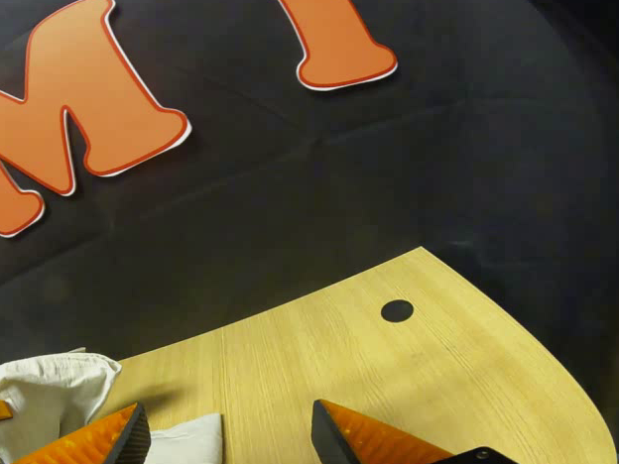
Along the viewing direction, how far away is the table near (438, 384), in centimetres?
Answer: Estimated at 35.4 centimetres.
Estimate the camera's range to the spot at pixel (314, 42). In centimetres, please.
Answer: The camera is 35.3 centimetres from the spot at pixel (314, 42).
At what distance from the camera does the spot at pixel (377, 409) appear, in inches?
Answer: Depth: 13.5 inches.
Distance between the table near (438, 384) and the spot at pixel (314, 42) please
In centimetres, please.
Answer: It's about 52.2 centimetres.
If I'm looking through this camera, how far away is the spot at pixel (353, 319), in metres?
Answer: The spot at pixel (353, 319) sits about 0.511 metres away.
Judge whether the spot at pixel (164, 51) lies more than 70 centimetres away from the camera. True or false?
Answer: False.
